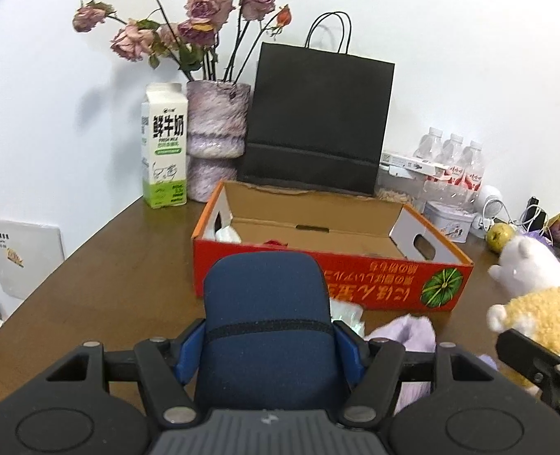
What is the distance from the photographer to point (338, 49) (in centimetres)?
58.2

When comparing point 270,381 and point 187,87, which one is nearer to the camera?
point 270,381

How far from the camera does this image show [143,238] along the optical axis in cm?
42.8

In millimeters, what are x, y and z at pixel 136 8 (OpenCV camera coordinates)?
(-328, -526, 529)

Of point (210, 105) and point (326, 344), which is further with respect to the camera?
point (210, 105)

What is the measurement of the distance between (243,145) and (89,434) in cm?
56.6

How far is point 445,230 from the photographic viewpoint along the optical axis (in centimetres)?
57.7

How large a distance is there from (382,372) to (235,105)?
536 mm

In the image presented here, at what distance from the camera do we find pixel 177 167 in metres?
0.540

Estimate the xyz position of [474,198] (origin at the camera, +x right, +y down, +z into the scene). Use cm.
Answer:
(47.5, -7.8, 64.2)

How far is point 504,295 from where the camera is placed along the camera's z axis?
1.310ft

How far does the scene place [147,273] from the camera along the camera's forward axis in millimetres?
344

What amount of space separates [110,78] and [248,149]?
1.353ft

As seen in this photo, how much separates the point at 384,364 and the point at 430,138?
26.57 inches

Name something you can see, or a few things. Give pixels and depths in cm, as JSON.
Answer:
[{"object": "wooden table", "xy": [108, 280], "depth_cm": 31.9}, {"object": "milk carton", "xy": [163, 144], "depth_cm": 50.6}, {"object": "shiny pale-green wad", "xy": [348, 311], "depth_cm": 23.8}, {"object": "open red cardboard box", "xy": [375, 278], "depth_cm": 31.3}, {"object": "navy blue pouch", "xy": [266, 305], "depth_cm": 13.3}, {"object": "black paper bag", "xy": [317, 119], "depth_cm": 53.9}]

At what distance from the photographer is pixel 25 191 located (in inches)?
27.45

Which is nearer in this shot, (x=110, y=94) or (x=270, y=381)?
(x=270, y=381)

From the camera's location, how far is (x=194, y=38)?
1.362 ft
